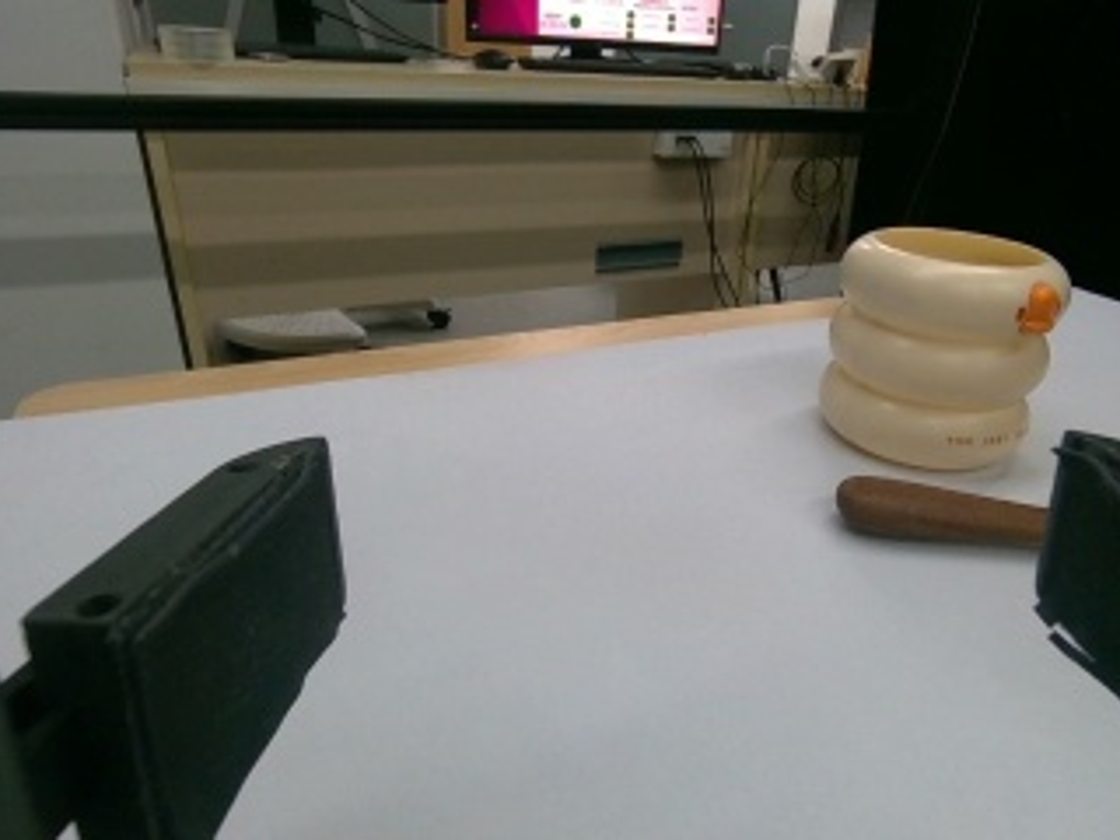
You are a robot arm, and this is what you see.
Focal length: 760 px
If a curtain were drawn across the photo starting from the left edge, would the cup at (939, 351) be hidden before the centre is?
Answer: no
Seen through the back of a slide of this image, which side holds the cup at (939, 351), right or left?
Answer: left
